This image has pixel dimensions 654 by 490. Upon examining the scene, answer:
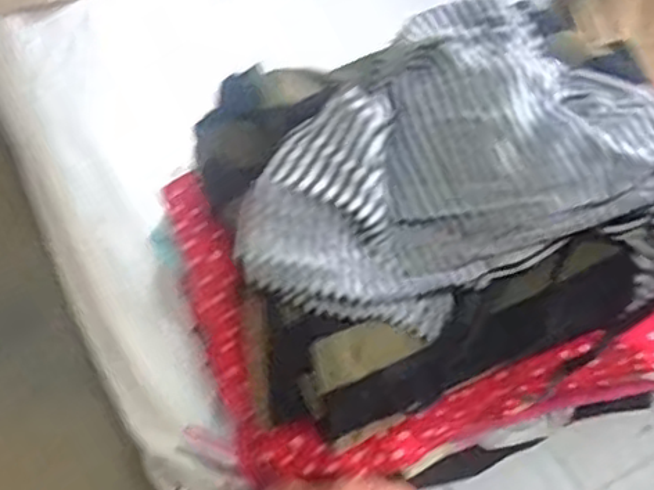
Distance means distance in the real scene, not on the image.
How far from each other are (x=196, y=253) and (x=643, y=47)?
0.43 m

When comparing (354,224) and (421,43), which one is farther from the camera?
(421,43)

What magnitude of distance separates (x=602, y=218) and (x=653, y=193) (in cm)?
2.5

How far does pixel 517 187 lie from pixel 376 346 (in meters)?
0.10

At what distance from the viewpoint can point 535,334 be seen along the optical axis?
0.43 m

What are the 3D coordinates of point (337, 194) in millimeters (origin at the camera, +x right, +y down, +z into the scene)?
(5, -23, 376)

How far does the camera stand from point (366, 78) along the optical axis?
0.43m

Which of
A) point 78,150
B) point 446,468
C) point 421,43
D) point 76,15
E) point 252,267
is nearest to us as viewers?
point 252,267

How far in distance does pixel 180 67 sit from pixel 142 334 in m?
0.27

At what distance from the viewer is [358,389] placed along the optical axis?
0.40m

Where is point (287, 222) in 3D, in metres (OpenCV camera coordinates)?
(-0.018, -0.010, 0.373)

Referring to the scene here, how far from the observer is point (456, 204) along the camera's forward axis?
38.8cm

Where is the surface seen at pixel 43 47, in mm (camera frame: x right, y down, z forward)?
(-260, -181, 745)

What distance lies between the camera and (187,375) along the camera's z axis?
575 mm

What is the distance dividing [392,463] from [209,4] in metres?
0.51

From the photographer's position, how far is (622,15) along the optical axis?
68.9cm

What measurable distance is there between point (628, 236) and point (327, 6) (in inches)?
18.12

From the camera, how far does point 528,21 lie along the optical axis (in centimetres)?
43.5

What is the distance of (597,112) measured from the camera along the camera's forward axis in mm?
394

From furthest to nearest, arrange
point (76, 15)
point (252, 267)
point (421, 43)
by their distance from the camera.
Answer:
point (76, 15) > point (421, 43) > point (252, 267)

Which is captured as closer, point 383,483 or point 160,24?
point 383,483

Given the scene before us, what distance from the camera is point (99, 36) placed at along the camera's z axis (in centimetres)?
76.1
